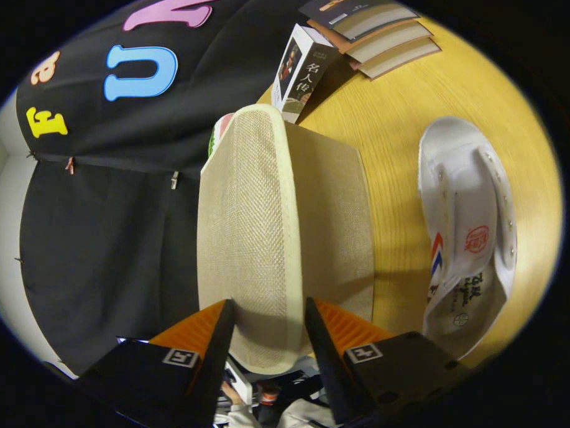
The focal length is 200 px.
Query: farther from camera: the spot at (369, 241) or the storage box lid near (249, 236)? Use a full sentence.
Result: Measured from the camera, the farther of the spot at (369, 241) and the storage box lid near (249, 236) is the spot at (369, 241).
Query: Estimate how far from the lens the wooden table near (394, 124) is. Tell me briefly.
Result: The depth of the wooden table near (394, 124) is 22.6 centimeters.
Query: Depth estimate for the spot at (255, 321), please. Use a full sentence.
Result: The range from the camera to the spot at (255, 321) is 12.2 centimeters.
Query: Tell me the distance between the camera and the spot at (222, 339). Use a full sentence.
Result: The estimated depth of the spot at (222, 339) from the camera is 8.9 centimeters.
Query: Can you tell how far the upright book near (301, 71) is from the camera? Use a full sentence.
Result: The photo places the upright book near (301, 71) at a depth of 24.2 centimeters.
